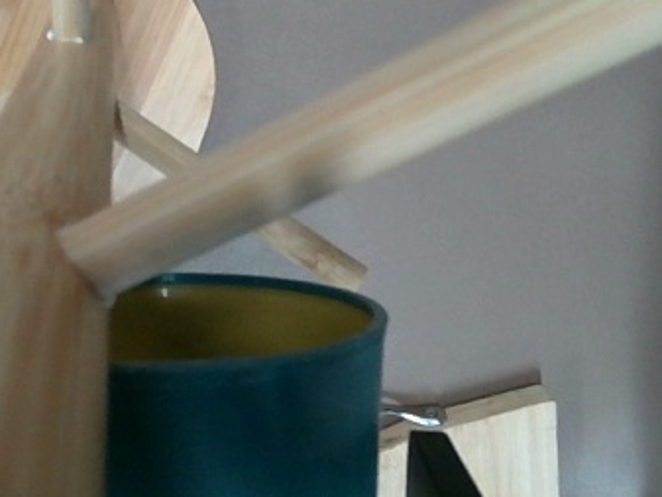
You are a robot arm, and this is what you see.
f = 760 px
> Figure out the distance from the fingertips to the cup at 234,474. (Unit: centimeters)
I'd put it at 6.0 centimeters.
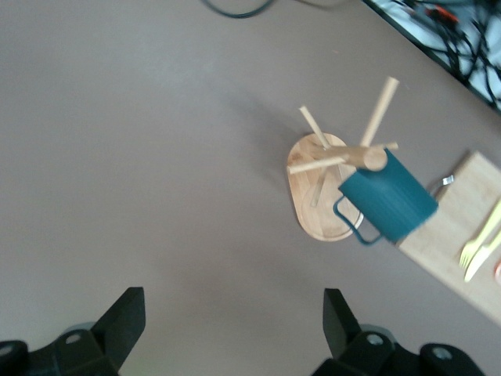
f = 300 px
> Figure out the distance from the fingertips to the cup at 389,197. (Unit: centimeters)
I'd put it at 25.6 centimeters.
